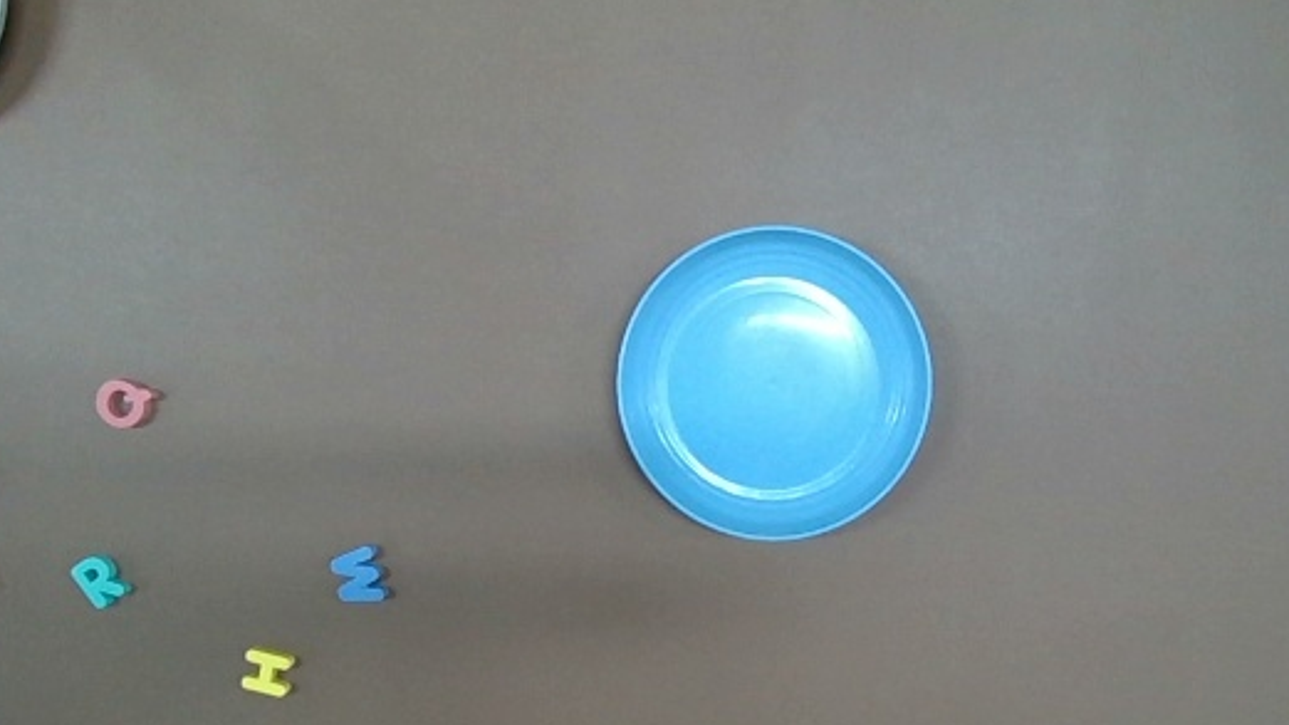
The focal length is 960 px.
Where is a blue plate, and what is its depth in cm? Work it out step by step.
Pixel: (775, 362)
Endpoints: (619, 384), (931, 384)
Span in pixels = 931 − 619 = 312 px
Real span ≈ 19.6 cm
Depth = focal length × real span ÷ span in pixels = 960 × 19.6 ÷ 312 = 60.3 cm
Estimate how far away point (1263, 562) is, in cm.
62.8
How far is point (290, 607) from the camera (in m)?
0.662
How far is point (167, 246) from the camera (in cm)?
63.0
